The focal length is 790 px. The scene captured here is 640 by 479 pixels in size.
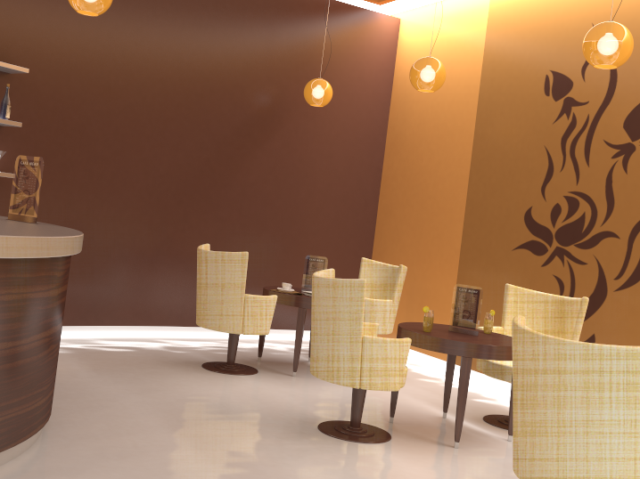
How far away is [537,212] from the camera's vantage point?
23.3 ft

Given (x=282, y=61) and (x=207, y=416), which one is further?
(x=282, y=61)

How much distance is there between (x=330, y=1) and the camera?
8666 mm

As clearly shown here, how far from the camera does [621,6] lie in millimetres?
6487

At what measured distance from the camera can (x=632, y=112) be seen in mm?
6318

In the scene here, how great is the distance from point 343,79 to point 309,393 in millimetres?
4042

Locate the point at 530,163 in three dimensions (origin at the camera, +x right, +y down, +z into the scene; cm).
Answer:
(191, -69, 721)

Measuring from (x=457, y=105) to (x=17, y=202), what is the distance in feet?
15.7

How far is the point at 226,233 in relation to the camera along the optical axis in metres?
8.21

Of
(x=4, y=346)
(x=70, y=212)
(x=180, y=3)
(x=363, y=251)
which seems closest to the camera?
(x=4, y=346)

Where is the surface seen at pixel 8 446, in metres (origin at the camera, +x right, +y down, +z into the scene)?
(-1.46, 0.97, 3.71)

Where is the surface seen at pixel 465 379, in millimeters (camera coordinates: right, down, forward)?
(923, 888, 5108)

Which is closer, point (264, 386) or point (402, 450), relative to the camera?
point (402, 450)

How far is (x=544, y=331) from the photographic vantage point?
6.26 m

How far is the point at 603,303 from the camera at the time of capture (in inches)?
253

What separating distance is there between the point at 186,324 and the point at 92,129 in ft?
7.22

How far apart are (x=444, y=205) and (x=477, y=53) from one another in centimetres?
157

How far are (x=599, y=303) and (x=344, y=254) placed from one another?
3.27 metres

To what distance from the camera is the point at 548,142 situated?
705cm

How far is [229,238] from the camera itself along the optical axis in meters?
8.23

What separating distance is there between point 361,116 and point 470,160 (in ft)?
5.31

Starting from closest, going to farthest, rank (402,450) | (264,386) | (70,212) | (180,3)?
(402,450)
(264,386)
(70,212)
(180,3)

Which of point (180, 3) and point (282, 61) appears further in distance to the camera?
point (282, 61)
